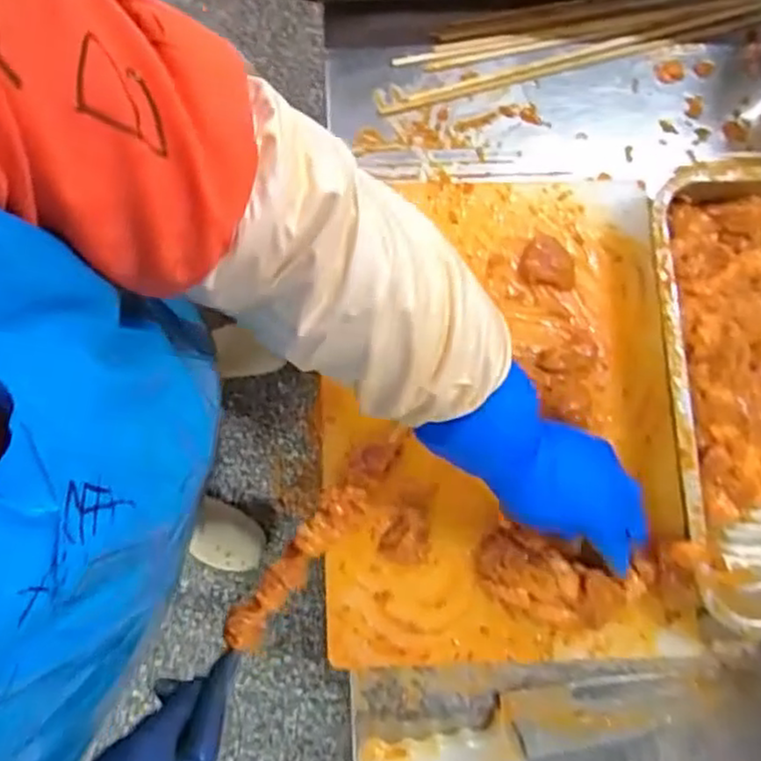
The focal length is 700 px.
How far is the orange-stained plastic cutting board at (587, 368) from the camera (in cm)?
54.8
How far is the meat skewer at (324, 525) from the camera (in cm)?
51.7
